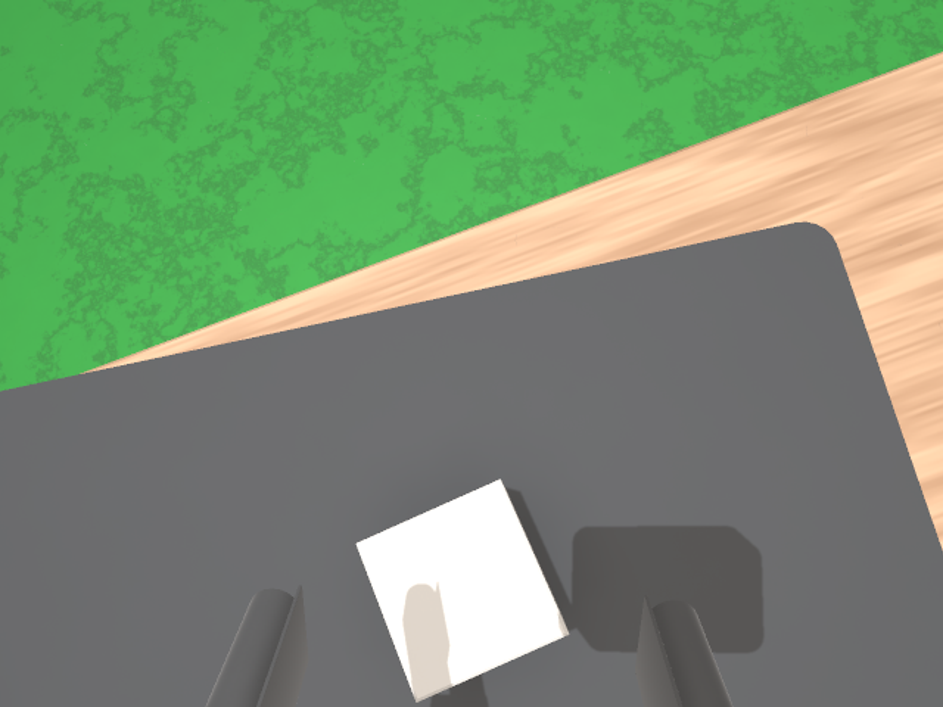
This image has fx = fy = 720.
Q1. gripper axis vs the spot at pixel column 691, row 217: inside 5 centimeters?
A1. no

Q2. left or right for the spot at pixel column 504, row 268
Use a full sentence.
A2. The spot at pixel column 504, row 268 is positioned to the gripper's right.

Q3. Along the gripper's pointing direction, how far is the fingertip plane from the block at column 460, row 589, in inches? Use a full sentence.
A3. The block at column 460, row 589 lies ahead of the gripper tips, along the gripper axis, by 3.9 inches.

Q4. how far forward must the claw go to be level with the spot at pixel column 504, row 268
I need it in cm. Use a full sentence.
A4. Measured along the approach axis, the fingertips are short of the spot at pixel column 504, row 268 by 23.4 centimeters.

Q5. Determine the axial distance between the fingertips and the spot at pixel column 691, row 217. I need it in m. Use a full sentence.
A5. The approach-axis offset between the TCP and the spot at pixel column 691, row 217 is 0.244 meters.

